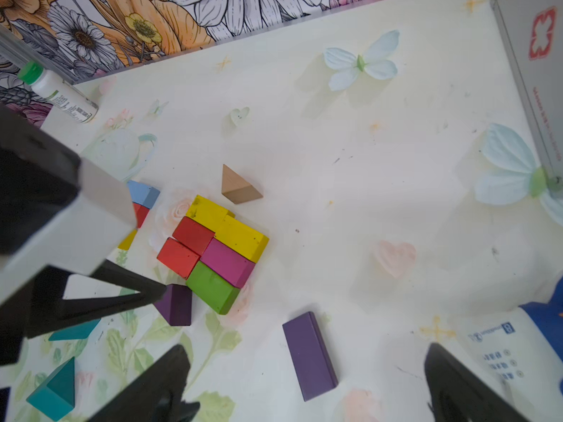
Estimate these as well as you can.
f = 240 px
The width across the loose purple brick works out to three centimetres.
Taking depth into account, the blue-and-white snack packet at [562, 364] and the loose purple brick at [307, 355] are seventeen centimetres apart.
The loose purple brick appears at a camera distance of twenty-one centimetres.
